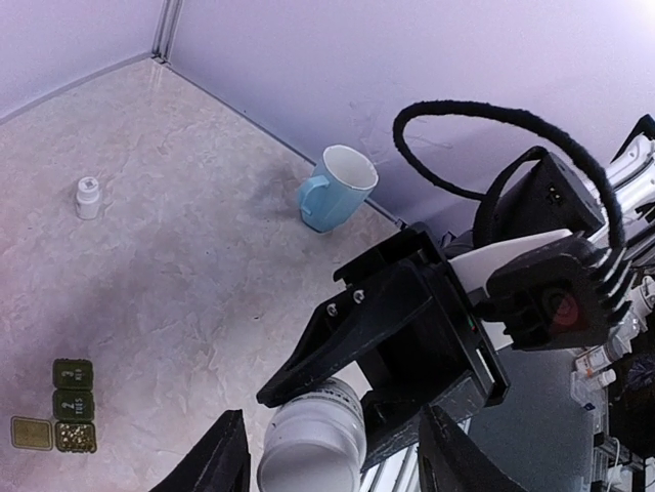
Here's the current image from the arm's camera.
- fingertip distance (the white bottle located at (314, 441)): 1.1 centimeters.
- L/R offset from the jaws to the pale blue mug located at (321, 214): 0.9 centimeters left.
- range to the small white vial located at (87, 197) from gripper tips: 39.5 centimeters.
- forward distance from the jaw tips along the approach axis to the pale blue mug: 40.7 centimeters.
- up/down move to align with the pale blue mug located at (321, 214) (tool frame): 9.3 centimeters down.
